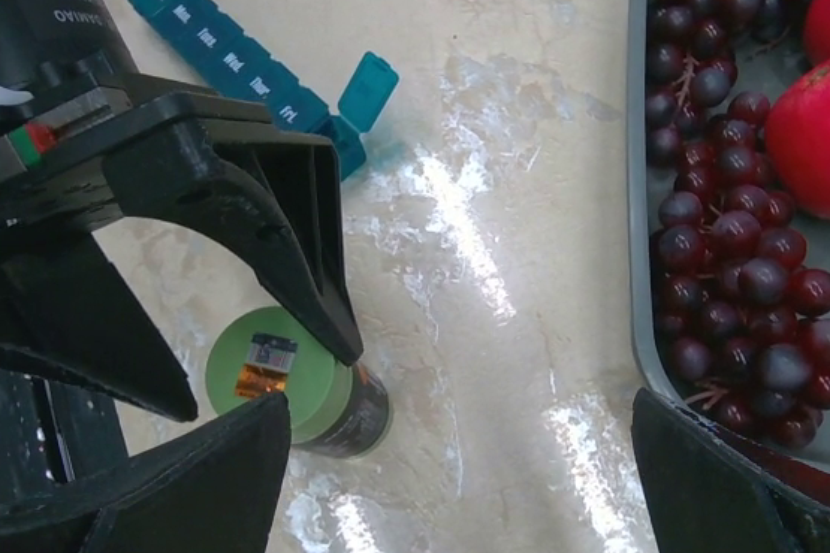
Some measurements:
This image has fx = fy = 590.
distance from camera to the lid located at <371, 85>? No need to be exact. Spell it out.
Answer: thirty-three centimetres
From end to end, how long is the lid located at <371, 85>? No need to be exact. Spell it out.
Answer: four centimetres
